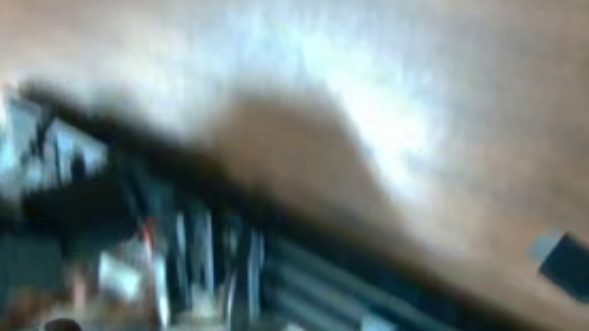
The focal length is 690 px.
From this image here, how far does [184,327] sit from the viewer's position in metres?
0.509

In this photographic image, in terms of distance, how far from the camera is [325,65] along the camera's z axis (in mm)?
379

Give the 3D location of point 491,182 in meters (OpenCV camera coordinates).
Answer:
(0.094, 0.008, 0.320)

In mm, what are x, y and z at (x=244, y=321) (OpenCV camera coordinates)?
(-29, 98, 458)

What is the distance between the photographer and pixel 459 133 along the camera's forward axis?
325 mm

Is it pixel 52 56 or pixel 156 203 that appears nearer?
pixel 156 203

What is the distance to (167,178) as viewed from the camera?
1.608ft

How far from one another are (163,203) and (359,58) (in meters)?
0.193

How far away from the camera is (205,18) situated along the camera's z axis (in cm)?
44.7

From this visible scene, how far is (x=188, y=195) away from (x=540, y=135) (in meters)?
0.250

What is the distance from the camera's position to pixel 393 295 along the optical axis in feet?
1.207

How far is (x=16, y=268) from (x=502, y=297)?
0.911 ft

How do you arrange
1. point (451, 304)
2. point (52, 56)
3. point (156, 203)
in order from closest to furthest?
point (451, 304)
point (156, 203)
point (52, 56)

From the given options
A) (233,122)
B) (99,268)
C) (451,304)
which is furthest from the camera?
(99,268)

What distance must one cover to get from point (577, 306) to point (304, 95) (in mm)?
187

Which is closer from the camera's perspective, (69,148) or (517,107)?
(517,107)

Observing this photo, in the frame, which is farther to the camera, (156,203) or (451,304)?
(156,203)

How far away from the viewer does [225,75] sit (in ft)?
1.476

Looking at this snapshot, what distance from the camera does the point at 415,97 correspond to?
0.339m

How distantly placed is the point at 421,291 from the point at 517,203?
0.082 m

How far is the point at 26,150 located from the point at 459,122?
44.4 centimetres

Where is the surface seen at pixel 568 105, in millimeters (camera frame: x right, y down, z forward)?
(116, -25, 277)

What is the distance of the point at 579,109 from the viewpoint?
275 millimetres
